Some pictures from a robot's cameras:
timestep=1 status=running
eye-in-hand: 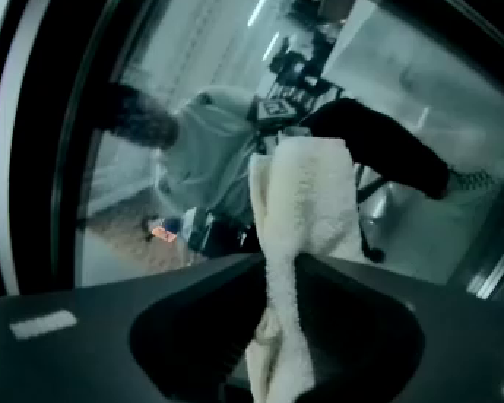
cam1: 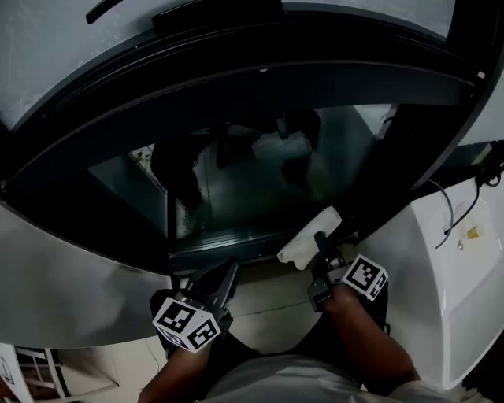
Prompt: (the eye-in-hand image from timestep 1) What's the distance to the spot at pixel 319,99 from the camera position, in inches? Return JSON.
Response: {"result_in": 105.6}

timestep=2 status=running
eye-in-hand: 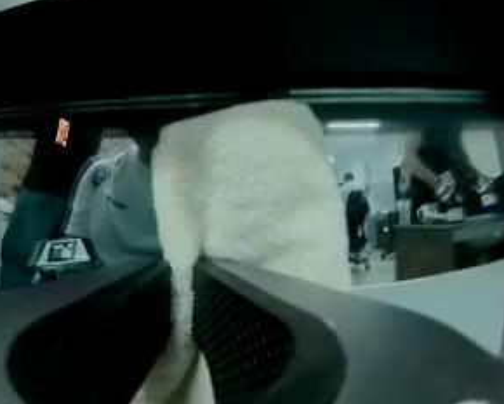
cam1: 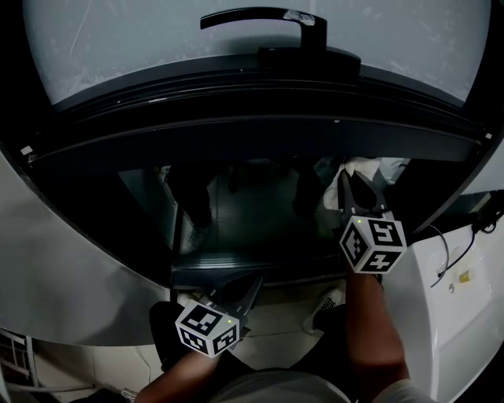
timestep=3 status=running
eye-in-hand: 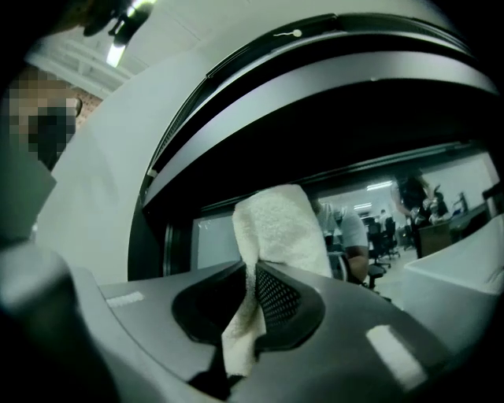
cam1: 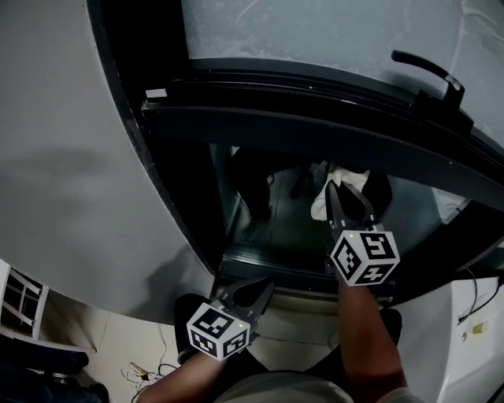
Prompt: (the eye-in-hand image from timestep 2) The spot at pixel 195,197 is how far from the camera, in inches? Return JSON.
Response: {"result_in": 4.2}

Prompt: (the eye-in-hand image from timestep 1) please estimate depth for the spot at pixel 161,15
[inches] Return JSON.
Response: {"result_in": 81.5}

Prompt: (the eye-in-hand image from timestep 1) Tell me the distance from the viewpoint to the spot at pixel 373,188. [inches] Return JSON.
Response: {"result_in": 38.1}

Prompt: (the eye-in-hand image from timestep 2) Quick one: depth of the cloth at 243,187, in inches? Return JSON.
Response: {"result_in": 4.0}

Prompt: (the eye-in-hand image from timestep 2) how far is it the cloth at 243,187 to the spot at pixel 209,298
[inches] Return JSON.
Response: {"result_in": 1.7}

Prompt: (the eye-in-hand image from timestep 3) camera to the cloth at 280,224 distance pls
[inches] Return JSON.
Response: {"result_in": 4.0}

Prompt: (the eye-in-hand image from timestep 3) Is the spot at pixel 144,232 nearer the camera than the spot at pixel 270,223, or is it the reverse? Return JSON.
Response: {"result": "spot at pixel 270,223"}

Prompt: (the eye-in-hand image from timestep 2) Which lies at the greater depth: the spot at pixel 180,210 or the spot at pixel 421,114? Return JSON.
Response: {"result": "spot at pixel 421,114"}

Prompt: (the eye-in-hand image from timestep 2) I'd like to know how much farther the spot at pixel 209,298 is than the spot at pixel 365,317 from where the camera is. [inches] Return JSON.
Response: {"result_in": 1.5}

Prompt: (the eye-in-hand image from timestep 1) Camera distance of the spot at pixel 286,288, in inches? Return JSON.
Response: {"result_in": 4.2}

